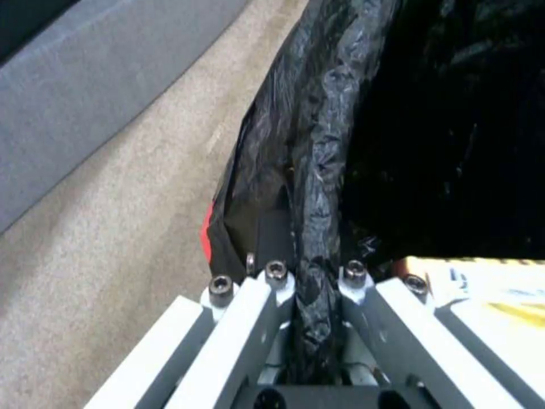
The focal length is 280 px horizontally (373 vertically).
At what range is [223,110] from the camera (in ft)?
2.004

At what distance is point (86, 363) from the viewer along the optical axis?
1.259 ft

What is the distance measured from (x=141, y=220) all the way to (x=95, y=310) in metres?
0.127

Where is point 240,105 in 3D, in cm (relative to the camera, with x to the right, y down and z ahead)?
(-7.1, -16.6, 62.1)

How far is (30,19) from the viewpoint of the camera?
36.2 cm

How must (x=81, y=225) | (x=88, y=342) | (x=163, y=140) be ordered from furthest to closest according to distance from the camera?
(x=163, y=140)
(x=81, y=225)
(x=88, y=342)

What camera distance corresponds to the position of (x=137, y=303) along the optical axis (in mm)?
425

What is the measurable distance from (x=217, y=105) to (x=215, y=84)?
52 millimetres

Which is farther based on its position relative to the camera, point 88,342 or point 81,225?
point 81,225

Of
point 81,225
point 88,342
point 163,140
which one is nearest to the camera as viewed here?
point 88,342

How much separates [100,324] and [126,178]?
20.1 centimetres

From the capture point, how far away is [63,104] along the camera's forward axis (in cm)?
43.6

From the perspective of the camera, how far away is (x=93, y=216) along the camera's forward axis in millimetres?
477

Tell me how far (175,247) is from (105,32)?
285 millimetres

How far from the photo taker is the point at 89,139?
1.660ft

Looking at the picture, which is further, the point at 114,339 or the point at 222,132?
the point at 222,132

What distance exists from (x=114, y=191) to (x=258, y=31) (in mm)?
479

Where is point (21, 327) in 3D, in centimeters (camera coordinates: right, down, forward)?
(-35.8, 13.2, 39.3)

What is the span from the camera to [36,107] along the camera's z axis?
404 mm

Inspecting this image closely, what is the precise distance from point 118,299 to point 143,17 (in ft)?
1.198

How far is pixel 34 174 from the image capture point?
0.444 meters

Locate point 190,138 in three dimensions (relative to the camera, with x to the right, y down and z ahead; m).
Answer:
(-0.168, -0.101, 0.569)

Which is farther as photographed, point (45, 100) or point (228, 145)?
point (228, 145)
